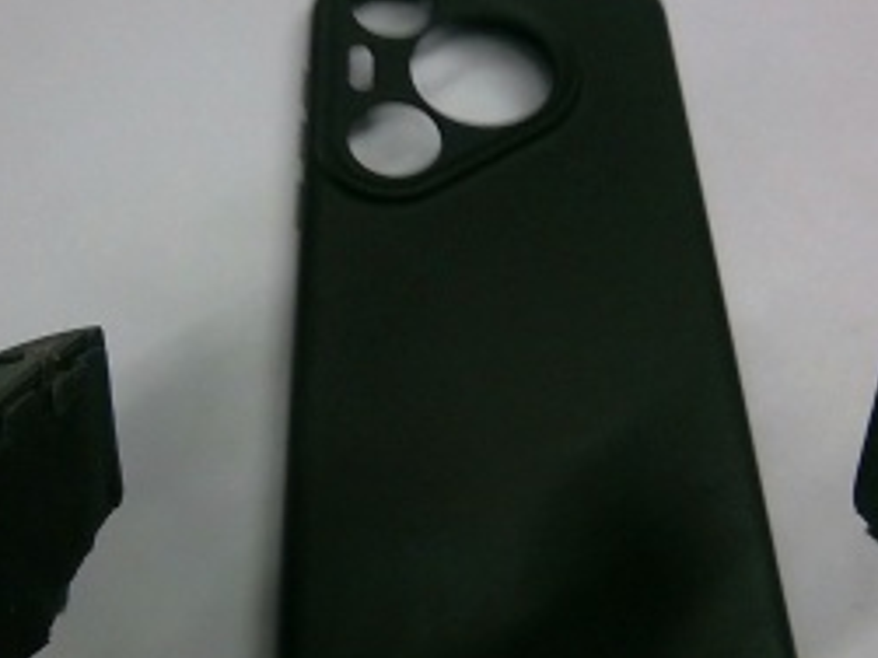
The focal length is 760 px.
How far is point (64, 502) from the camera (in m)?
0.080
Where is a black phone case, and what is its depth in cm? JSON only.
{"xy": [533, 589], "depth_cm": 11.2}
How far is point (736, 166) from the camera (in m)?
0.156
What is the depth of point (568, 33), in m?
0.155
